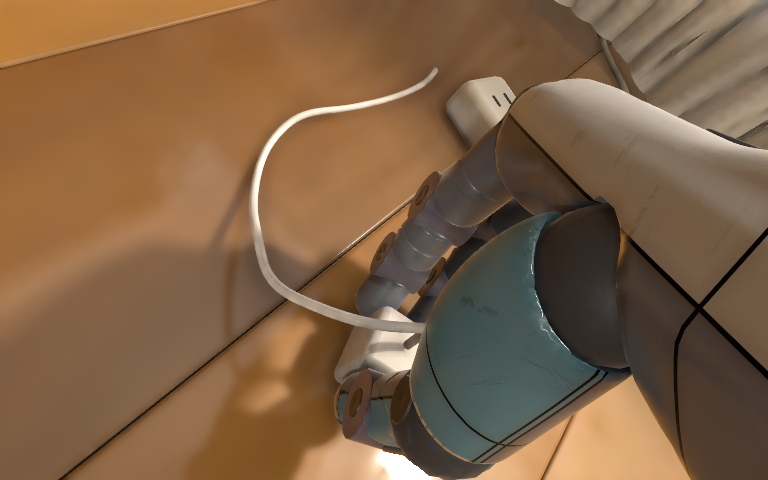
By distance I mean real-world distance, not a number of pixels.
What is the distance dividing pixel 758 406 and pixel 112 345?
0.604ft

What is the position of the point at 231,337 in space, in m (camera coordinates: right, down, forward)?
(-0.059, 0.038, 0.207)

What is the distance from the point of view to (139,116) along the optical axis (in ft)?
0.755

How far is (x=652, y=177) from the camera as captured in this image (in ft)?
0.293

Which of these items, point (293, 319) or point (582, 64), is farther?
point (582, 64)

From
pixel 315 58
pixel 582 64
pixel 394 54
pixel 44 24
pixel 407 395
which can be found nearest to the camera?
pixel 407 395

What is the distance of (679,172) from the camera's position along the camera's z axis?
0.086 m

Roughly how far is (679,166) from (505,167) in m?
0.055

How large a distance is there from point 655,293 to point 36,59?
24.5 centimetres

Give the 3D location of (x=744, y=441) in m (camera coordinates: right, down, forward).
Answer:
(0.044, 0.024, 0.065)

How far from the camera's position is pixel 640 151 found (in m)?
0.095

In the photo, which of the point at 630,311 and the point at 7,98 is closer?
the point at 630,311

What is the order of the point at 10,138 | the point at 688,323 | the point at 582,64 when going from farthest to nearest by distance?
the point at 582,64 → the point at 10,138 → the point at 688,323

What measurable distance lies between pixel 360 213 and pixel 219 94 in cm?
8.9

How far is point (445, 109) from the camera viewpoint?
345mm

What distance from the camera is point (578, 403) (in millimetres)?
103

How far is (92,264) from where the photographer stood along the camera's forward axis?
0.633 ft

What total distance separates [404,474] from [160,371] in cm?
10.4

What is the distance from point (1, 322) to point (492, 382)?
0.158 m

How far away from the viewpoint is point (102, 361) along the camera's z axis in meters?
0.181

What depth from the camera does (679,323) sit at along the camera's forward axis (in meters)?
0.073

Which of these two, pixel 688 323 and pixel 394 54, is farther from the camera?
pixel 394 54

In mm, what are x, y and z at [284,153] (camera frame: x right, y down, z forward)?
(-49, -42, 261)
